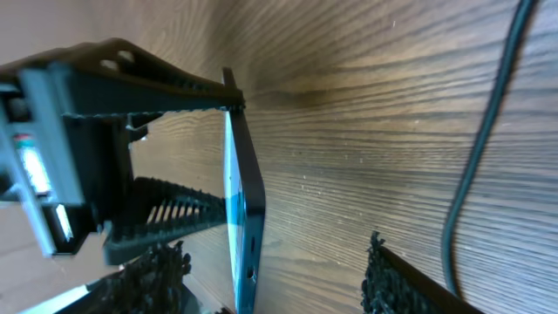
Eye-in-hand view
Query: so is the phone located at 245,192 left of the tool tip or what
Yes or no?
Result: yes
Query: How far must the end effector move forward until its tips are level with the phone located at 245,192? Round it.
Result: 1 cm
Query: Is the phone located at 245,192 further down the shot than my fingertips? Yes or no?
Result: no
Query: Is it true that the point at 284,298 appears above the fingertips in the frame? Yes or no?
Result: no
